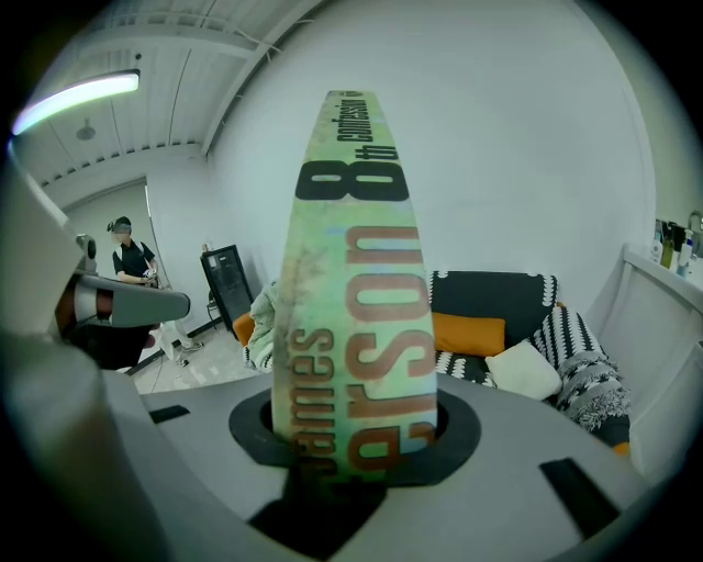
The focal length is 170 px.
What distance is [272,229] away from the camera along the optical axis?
1428 mm

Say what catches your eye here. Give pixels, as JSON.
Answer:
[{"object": "person", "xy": [132, 257]}]

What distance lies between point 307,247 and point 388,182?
52 mm

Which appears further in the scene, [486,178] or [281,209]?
[281,209]

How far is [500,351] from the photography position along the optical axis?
1.516ft

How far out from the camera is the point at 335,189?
0.233ft

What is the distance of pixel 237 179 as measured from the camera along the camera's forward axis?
1.516 m

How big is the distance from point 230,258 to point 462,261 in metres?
1.992

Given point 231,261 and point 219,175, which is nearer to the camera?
point 231,261

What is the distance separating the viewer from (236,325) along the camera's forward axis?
922 millimetres

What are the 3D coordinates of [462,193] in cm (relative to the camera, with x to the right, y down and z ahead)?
(45.2, -36.4, 56.4)

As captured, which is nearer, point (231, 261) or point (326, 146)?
point (326, 146)

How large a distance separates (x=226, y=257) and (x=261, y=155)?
1072 mm

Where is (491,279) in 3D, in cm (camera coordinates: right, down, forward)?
(59.0, -1.2, 59.0)

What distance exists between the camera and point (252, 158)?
125.9 cm

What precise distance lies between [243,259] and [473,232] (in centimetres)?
260.4

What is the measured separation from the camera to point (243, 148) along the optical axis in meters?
1.296

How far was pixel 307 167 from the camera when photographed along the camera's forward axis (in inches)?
2.96
